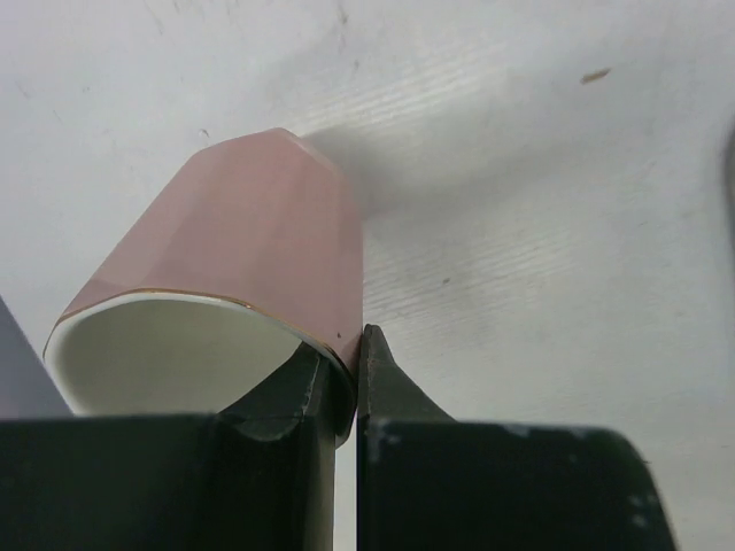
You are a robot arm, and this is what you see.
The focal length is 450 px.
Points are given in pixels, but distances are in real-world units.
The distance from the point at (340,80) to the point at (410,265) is 104 mm.
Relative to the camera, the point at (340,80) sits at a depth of 231 mm.
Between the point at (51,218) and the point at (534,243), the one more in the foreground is the point at (534,243).
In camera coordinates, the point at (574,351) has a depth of 255 mm.
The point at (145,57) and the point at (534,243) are 233 mm apart.
